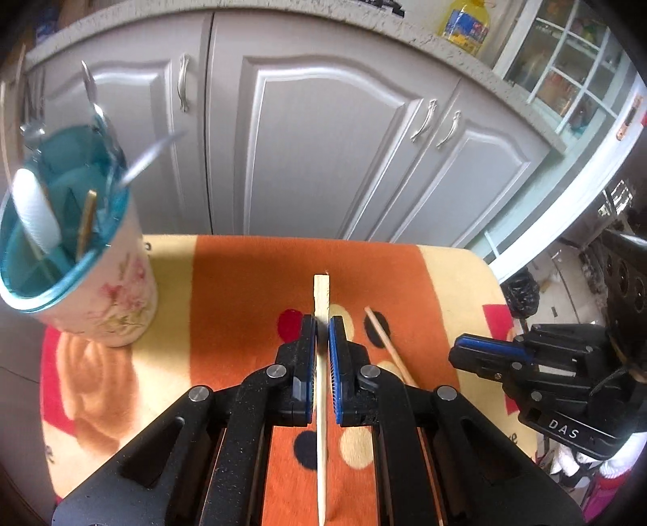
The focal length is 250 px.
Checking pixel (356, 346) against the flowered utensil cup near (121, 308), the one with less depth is pixel (356, 346).
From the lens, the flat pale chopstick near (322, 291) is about 124 millimeters away.
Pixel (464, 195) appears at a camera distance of 610 millimeters.
